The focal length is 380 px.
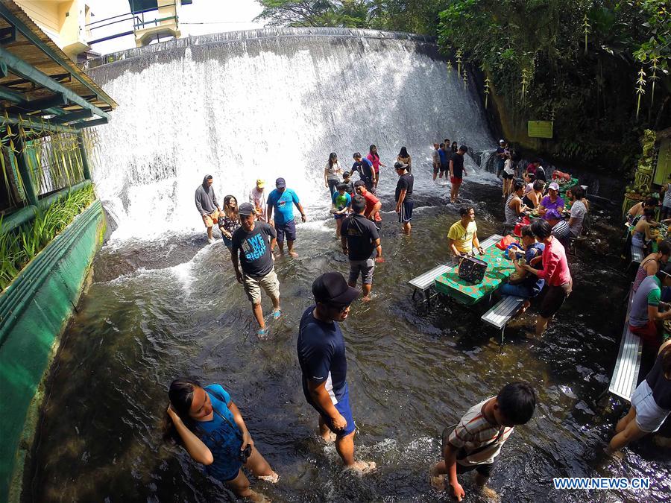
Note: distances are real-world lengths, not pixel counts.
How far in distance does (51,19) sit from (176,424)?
23.0 meters

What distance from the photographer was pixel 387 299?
6.04m

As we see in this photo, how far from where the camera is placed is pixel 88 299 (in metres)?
6.67

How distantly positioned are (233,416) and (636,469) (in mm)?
3435

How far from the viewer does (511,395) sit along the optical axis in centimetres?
216

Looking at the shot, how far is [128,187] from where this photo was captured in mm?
11039

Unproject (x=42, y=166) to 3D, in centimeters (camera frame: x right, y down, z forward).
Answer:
(-549, -159, 718)

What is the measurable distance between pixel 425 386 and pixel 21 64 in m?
5.58

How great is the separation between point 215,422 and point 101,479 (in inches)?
75.7

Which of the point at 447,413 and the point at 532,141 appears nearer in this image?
the point at 447,413

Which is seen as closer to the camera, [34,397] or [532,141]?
[34,397]

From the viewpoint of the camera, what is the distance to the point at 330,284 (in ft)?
8.27

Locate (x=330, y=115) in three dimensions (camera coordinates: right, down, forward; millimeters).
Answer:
(-175, -4922, 13828)

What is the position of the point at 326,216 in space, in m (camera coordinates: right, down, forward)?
(-0.25, -0.94, 10.25)

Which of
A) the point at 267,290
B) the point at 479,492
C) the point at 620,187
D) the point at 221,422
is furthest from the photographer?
the point at 620,187

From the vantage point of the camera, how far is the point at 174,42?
12.7 m

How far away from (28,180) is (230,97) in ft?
25.1

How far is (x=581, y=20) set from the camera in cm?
1055

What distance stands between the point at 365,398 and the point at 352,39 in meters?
14.6

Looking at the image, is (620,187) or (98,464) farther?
(620,187)

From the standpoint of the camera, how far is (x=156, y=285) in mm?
7098

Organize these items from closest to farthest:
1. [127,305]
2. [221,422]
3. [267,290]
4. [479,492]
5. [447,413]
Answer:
[221,422] < [479,492] < [447,413] < [267,290] < [127,305]

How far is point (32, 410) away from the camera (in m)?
4.05
